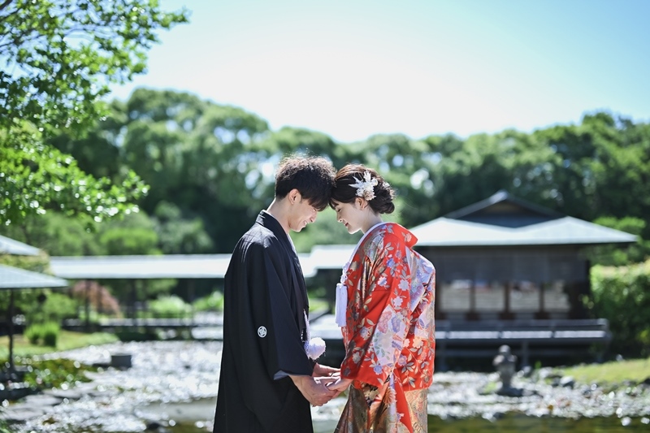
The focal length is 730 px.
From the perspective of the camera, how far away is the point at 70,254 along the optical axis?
28828 mm

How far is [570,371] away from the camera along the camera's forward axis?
45.3ft

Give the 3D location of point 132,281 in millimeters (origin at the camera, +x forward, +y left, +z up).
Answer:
(24641, 6526, -2208)

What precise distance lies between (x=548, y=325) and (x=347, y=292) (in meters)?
13.2

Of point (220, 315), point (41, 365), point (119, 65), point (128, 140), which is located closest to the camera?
point (119, 65)

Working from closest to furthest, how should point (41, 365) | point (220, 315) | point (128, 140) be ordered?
point (41, 365) → point (220, 315) → point (128, 140)

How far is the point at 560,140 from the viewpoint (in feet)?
123

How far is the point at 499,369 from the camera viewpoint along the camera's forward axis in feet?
39.7

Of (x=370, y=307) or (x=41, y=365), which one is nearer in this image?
(x=370, y=307)

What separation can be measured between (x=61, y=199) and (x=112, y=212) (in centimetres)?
45

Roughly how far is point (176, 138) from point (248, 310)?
37.5 metres

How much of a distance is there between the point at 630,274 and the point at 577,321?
4.91 feet

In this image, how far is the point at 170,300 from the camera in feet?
97.1

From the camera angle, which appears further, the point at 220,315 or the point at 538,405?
the point at 220,315

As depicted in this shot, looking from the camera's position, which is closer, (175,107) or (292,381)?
(292,381)

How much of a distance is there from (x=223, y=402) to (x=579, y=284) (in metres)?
14.4

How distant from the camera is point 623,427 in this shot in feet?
30.1

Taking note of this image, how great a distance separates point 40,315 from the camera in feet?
66.2

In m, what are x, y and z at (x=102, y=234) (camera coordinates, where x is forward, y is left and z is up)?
(31.19, 9.55, -0.77)

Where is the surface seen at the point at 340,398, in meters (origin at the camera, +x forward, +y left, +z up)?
(11.91, -0.26, -2.99)

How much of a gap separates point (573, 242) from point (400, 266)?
13.3m

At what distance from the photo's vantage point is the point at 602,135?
38.1m

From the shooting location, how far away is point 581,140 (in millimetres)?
37156
